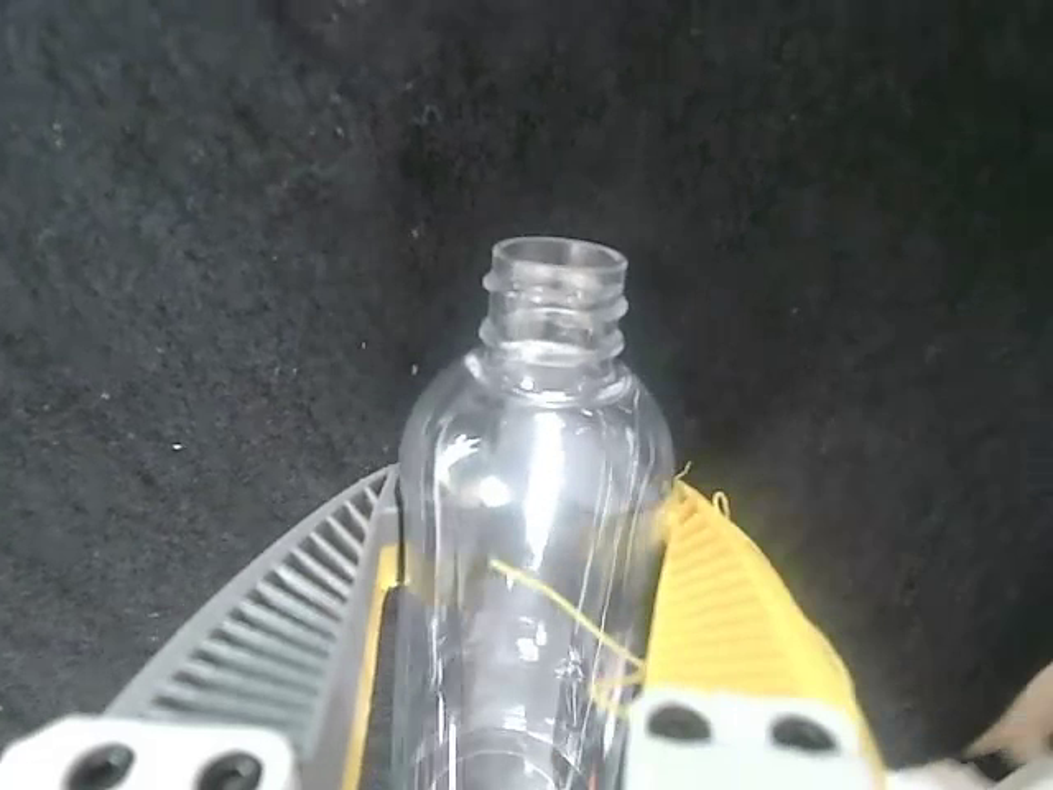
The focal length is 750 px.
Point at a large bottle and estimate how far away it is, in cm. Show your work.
Position in the image: (535, 456)
Opposite edges: (405, 511), (655, 518)
Apparent span = √((655 − 405)² + (518 − 511)²) = 250 px
Actual span ≈ 3.8 cm
Depth = focal length × actual span ÷ apparent span = 750 × 3.8 ÷ 250 = 11.4 cm
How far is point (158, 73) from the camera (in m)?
0.116
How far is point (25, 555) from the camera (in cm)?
15.1
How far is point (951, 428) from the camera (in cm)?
13.2
